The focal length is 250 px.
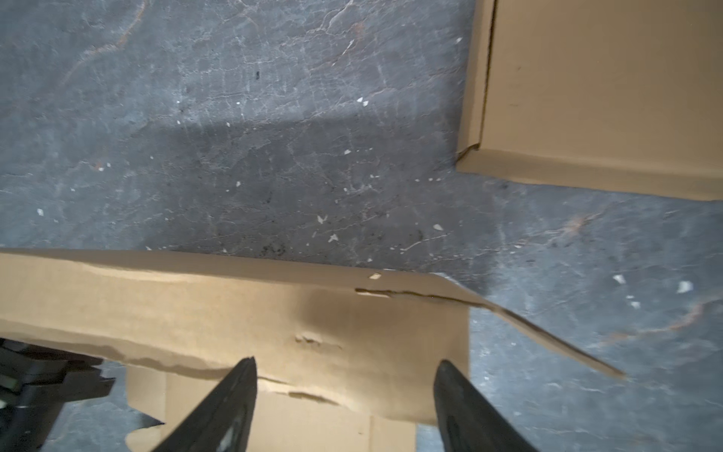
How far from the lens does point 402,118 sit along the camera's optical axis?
26.6cm

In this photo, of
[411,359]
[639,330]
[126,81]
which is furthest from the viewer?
[126,81]

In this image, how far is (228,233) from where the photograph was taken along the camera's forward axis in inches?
12.20

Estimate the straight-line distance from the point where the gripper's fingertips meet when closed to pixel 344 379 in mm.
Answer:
18

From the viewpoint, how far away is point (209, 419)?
6.6cm

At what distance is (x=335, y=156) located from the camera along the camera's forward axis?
28.1 cm

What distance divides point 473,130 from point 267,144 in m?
0.216

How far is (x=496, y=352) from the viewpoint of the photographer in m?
0.249

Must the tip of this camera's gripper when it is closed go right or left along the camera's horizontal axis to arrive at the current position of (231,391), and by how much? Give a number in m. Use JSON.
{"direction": "left", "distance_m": 0.033}

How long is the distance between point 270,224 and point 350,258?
4.01 inches

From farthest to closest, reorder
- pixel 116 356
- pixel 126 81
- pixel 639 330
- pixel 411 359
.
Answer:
1. pixel 126 81
2. pixel 639 330
3. pixel 116 356
4. pixel 411 359

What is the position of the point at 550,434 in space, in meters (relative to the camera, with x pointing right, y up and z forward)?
(0.195, -0.185, 0.240)

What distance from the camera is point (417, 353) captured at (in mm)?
106

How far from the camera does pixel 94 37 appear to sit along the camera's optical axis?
352mm

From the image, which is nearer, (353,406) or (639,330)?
(353,406)

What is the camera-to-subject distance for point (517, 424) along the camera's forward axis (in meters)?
0.246

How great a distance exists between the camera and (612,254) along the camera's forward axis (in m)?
0.229

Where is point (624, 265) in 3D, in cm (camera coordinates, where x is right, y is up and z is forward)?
(25.0, -3.3, 22.7)

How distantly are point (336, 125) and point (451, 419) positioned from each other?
0.262m

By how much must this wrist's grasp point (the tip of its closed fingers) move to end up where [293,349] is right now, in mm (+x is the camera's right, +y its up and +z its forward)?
(-22, -1, 19)

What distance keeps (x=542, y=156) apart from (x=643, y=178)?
3.09 inches

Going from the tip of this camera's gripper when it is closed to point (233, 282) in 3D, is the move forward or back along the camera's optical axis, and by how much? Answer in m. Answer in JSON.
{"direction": "forward", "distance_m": 0.029}

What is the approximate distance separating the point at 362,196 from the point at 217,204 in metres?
0.179

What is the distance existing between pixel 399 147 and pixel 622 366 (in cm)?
27.7

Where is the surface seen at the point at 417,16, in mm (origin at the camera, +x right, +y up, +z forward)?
(74, 203, 262)

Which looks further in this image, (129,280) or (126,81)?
(126,81)

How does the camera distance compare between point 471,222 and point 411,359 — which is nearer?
point 411,359
